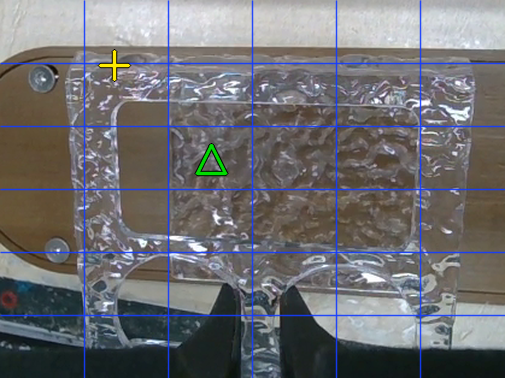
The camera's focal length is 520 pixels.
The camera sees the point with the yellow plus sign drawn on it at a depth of 13.1 cm.
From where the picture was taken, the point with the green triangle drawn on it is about 13.1 cm away.
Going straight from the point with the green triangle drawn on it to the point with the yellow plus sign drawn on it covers 3.4 cm.
